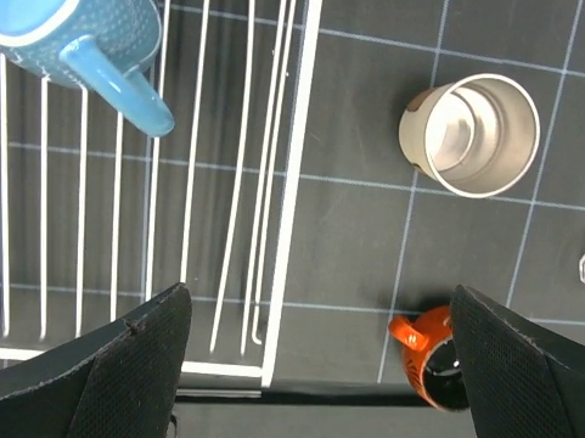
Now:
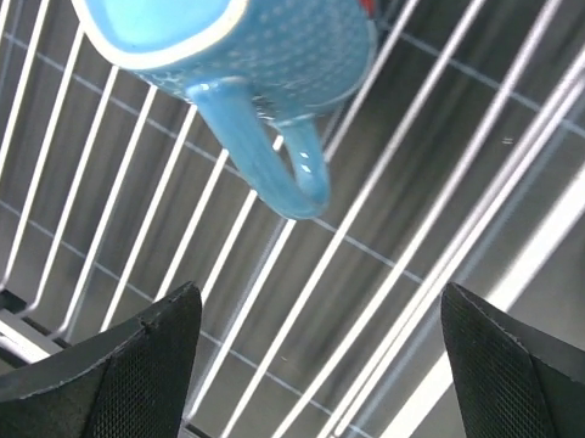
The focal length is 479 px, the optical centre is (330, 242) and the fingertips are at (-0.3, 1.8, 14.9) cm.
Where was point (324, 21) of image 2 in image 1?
out of view
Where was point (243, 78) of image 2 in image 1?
[92, 35]
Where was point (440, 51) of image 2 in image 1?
[202, 8]
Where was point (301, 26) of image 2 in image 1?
[108, 1]
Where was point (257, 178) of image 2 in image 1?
[130, 110]
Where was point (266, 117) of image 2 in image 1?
[116, 68]
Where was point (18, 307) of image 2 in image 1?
out of view
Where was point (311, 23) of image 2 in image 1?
[114, 0]
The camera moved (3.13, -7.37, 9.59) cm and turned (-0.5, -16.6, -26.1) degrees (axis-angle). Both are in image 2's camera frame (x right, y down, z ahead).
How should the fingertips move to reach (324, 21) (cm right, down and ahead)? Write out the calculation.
Same point in image 1: out of view, so can't triangulate
Depth ≈ 14.3 cm
Right of the camera = (x - centre x) × depth / focal length = (324 - 330) × 14.3 / 479 = -0.2 cm
Down from the camera = (y - centre y) × depth / focal length = (21 - 242) × 14.3 / 479 = -6.6 cm
Offset = (right, down, depth) - fingertips = (-0.2, -6.6, 14.3) - (-0.3, 1.8, 14.9) = (0.1, -8.4, -0.6) cm
Would closing now pinch that exact spot? no
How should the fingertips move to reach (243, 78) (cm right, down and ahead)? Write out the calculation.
Same point in image 1: (92, 35)
Lens distortion: small
Without the rotation = (92, 35) rotated by (0.5, 16.6, 26.1) degrees = (347, -5)
Shift in x = 347 - 243 = 104 px
Pixels from centre = 347 - 330 = 17 px
Depth = (focal length × move right - pixels from centre × move ahead) / shift = (479 × 3.13 - 17 × 9.59) / 104 = (1499.27 - 163.03) / 104 = 1336.24 / 104 = 12.8 cm
Right of the camera = (x - centre x) × depth / focal length = (243 - 330) × 12.8 / 479 = -2.3 cm
Down from the camera = (y - centre y) × depth / focal length = (78 - 242) × 12.8 / 479 = -4.4 cm
Offset = (right, down, depth) - fingertips = (-2.3, -4.4, 12.8) - (-0.3, 1.8, 14.9) = (-2.0, -6.2, -2.1) cm
Would closing now pinch that exact spot? no
